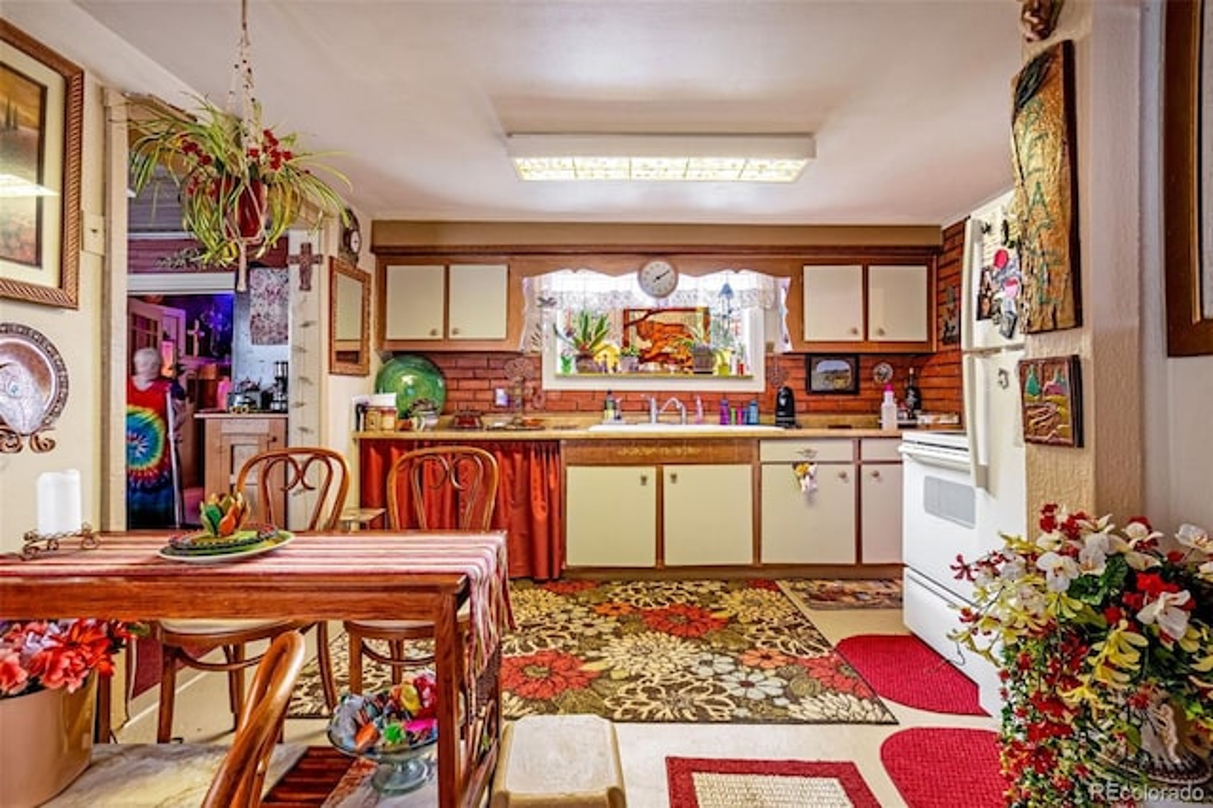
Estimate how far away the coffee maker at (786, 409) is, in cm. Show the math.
Edges: (784, 384), (785, 428)
Actual size: about 30.5 cm
Size in the image = sqrt((785 - 784)^2 + (428 - 384)^2) = 44 px
Focal length: about 590 px
Depth = focal length * actual size / size in the image = 590 * 30.5 / 44 = 409.0 cm
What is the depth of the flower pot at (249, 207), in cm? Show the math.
Edges: (252, 179), (251, 243)
Actual size: about 16.7 cm
Size in the image = sqrt((252 - 251)^2 + (243 - 179)^2) = 64 px
Depth = focal length * actual size / size in the image = 590 * 16.7 / 64 = 154.0 cm
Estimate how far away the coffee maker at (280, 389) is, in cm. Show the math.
Edges: (281, 360), (278, 412)
Actual size: about 39.0 cm
Size in the image = sqrt((281 - 278)^2 + (412 - 360)^2) = 52 px
Depth = focal length * actual size / size in the image = 590 * 39.0 / 52 = 442.5 cm
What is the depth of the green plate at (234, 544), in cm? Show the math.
Edges: (159, 551), (287, 543)
Actual size: about 31.0 cm
Size in the image = sqrt((287 - 159)^2 + (551 - 543)^2) = 128 px
Depth = focal length * actual size / size in the image = 590 * 31.0 / 128 = 142.9 cm
